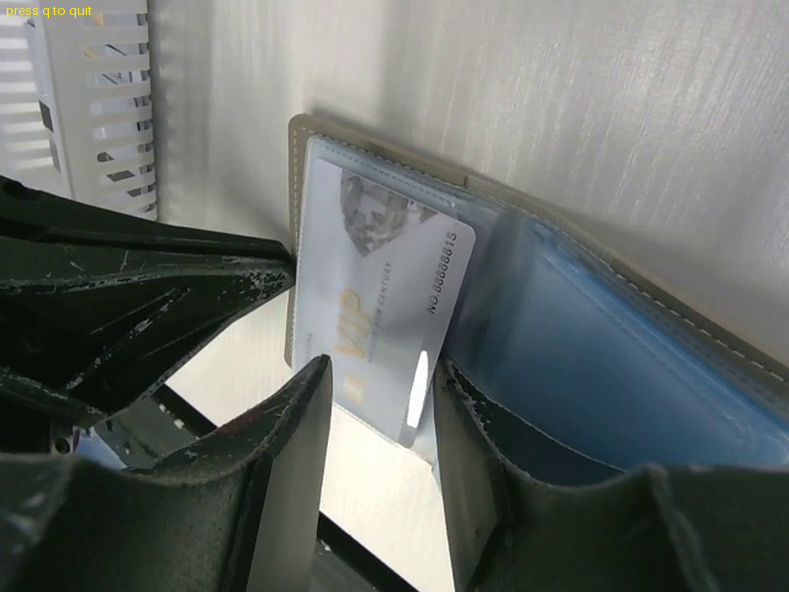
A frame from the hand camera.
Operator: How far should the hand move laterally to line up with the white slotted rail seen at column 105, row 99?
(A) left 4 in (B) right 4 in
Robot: A
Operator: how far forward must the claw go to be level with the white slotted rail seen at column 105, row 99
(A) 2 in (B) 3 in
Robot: B
